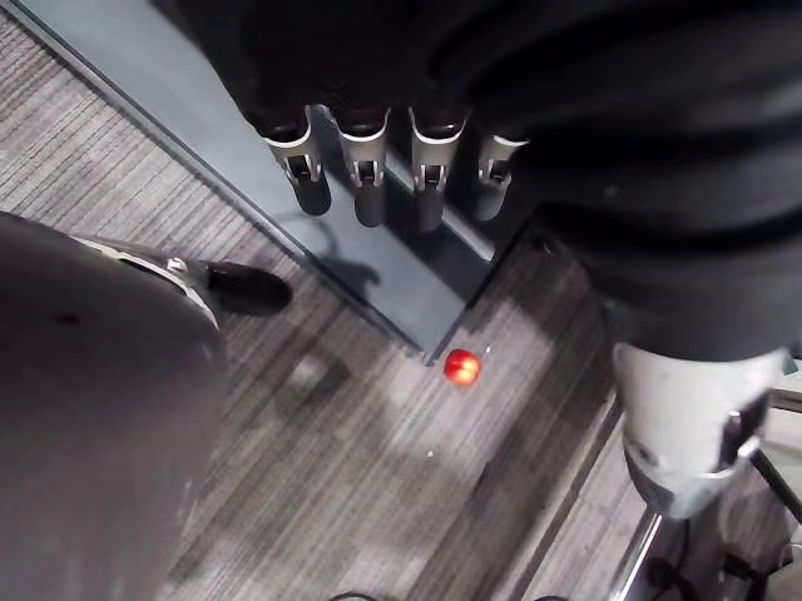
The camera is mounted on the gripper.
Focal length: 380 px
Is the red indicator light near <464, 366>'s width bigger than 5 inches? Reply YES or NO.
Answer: NO.
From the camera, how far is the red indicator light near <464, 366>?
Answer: About 24.2 inches.
